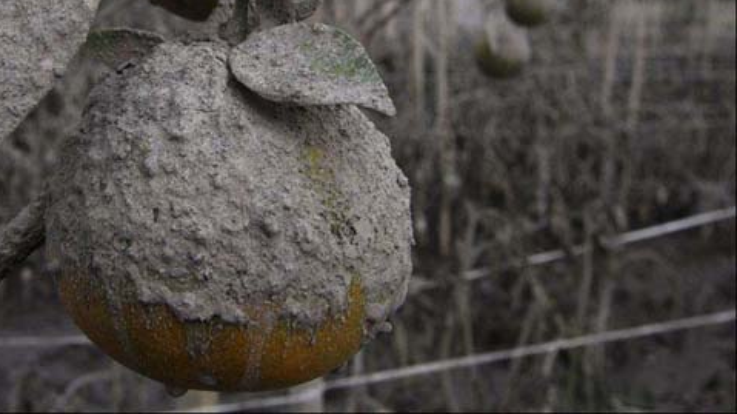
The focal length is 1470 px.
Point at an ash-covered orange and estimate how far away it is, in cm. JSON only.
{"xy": [213, 339], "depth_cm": 30.7}
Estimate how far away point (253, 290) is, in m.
0.30
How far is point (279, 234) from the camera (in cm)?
30.3
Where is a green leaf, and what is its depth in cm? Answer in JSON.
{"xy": [310, 68], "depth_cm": 29.7}
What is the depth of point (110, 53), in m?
0.33
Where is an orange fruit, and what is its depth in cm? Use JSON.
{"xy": [225, 228], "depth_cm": 30.1}
